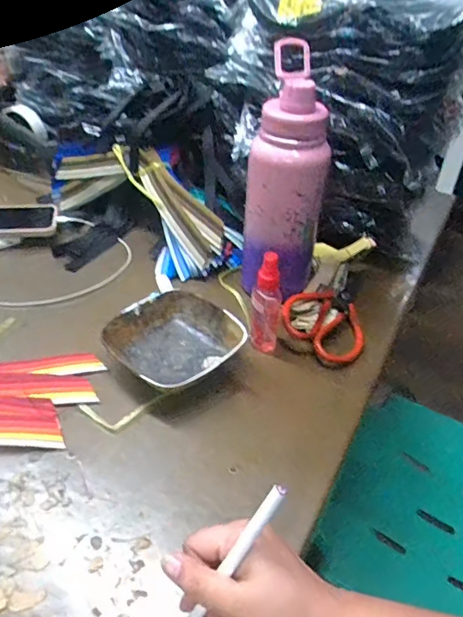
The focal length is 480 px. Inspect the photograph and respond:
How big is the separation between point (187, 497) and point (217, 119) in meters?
0.574

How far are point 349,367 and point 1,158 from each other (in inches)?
29.07

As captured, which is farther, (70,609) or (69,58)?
(69,58)

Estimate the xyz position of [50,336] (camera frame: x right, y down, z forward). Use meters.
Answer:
(-0.209, 0.032, 0.550)

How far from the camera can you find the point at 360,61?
0.562 metres

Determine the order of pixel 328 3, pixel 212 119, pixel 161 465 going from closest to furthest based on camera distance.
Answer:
pixel 161 465 < pixel 328 3 < pixel 212 119

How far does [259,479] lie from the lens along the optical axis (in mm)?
418

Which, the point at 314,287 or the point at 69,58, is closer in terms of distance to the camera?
the point at 314,287

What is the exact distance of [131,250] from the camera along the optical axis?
70.2cm

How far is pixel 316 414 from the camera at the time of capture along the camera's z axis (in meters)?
0.494

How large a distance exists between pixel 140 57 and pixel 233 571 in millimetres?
769

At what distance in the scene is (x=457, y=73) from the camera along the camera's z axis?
0.581 metres

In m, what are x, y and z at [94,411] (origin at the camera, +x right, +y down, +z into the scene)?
(-0.134, 0.101, 0.465)

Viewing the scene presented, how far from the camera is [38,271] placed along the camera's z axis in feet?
2.168

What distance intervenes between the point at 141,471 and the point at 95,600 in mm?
106

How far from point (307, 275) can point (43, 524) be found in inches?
16.43

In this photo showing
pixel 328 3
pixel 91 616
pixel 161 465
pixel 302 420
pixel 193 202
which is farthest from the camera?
pixel 193 202

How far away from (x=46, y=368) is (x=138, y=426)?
120mm

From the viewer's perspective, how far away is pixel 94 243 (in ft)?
2.311

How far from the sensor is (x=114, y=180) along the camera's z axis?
0.748 meters

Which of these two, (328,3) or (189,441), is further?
(328,3)

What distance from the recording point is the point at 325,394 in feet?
1.684

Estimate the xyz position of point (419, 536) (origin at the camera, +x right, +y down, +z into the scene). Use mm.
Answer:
(282, 343, 716)
